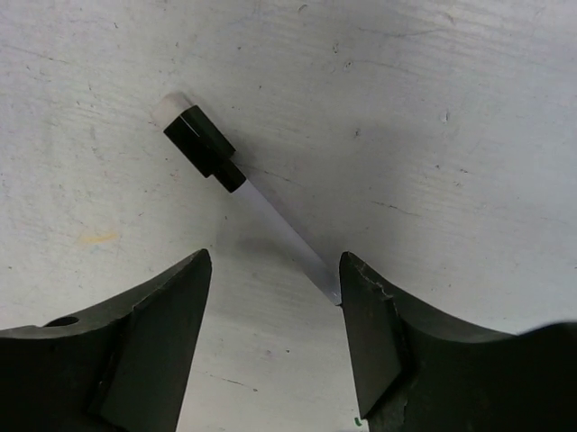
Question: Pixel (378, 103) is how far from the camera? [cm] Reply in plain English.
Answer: Pixel (378, 103) lies at roughly 12.2 centimeters from the camera.

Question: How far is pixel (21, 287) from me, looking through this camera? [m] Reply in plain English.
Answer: Looking through the camera, pixel (21, 287) is about 0.199 meters away.

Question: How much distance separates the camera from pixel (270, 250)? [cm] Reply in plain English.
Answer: In camera coordinates, pixel (270, 250) has a depth of 15.8 centimeters.

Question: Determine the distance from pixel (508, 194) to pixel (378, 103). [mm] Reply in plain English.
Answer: Straight-line distance, pixel (508, 194) to pixel (378, 103): 59 millimeters.

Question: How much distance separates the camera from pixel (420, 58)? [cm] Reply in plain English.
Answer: The camera sees pixel (420, 58) at a depth of 11.3 centimeters.

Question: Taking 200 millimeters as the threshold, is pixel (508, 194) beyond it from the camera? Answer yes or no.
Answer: No.

